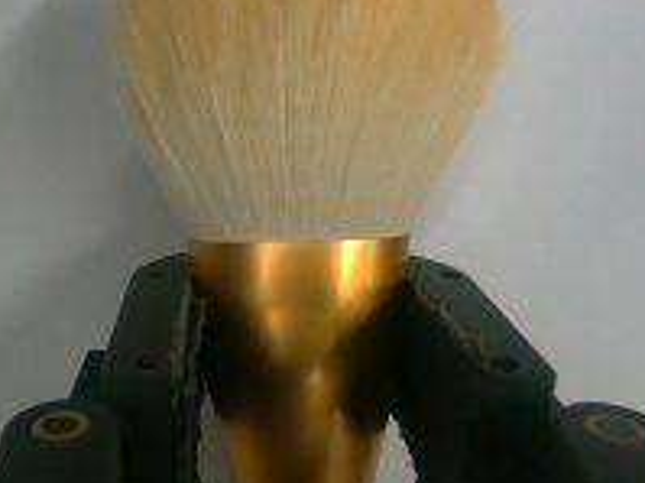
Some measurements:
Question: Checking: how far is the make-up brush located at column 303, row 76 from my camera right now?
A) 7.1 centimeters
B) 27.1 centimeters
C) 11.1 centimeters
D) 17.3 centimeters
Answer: A)

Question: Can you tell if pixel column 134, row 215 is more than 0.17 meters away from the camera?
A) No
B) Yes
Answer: A)

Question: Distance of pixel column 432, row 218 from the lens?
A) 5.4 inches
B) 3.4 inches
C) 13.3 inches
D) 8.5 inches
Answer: A)

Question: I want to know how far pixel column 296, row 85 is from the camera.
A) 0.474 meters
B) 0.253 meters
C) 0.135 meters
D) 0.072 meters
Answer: D)

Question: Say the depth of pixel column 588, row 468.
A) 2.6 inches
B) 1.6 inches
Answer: A)

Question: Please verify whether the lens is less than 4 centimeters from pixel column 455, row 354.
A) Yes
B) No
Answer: B)

